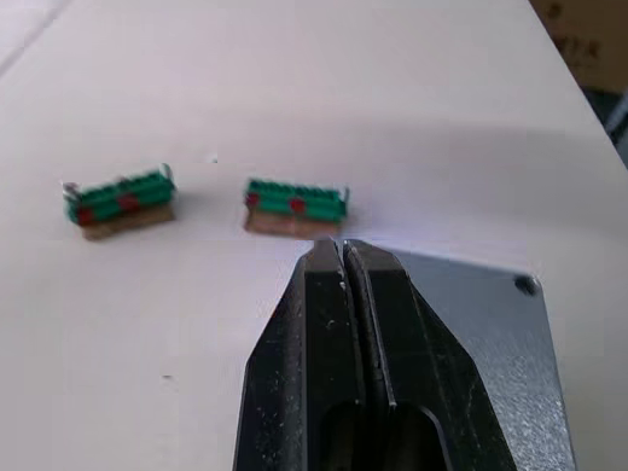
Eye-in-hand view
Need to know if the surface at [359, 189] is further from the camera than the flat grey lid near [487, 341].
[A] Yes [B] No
[A]
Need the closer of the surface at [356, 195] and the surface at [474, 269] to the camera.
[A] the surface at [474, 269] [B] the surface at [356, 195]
[A]
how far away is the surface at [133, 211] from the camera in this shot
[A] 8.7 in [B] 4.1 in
[A]
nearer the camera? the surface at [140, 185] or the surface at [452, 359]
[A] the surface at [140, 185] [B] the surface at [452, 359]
[B]
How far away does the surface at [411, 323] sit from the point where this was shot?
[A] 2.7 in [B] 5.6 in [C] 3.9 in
[A]
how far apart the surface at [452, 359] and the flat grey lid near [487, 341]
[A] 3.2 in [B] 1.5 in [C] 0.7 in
[A]
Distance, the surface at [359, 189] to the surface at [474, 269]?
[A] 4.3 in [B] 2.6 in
[A]
